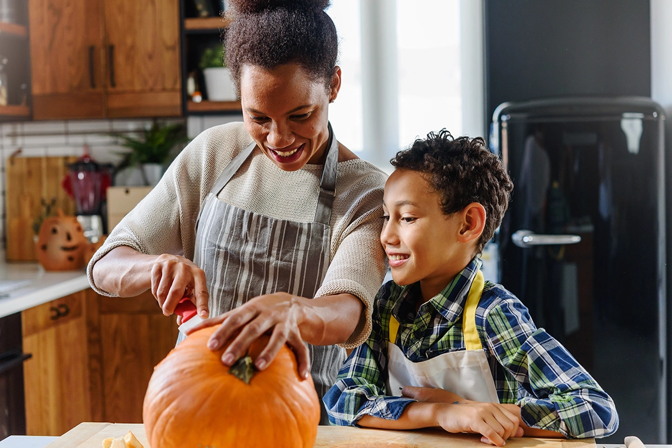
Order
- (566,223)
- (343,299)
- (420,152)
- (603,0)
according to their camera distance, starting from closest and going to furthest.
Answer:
(343,299)
(420,152)
(566,223)
(603,0)

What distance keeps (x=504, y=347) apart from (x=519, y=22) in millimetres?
2121

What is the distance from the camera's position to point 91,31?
2.77 metres

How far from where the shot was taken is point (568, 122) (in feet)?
7.34

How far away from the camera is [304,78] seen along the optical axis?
36.9 inches

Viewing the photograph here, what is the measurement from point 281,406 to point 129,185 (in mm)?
2540

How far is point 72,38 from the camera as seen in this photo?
2748 millimetres

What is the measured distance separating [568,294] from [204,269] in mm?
1580

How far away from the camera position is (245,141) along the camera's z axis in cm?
117

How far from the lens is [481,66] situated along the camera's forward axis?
2898mm

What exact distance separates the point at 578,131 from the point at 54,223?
2126 mm

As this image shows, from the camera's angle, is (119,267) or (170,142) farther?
(170,142)

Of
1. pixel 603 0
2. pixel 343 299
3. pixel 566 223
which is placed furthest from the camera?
pixel 603 0

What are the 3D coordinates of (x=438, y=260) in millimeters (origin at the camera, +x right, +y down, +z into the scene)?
(174, 63, 1073)

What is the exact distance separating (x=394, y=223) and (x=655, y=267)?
1.60 m

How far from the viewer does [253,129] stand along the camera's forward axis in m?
0.97

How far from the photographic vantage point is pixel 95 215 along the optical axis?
2.90m

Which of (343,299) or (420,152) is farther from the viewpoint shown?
(420,152)

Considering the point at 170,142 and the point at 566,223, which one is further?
the point at 170,142

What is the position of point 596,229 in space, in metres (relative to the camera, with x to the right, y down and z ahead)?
(0.93, 0.02, 2.25)

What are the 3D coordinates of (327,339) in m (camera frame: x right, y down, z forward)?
(-0.01, 0.15, 0.82)

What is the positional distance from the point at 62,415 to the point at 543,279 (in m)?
1.92

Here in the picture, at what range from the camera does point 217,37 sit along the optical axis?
2.82 metres
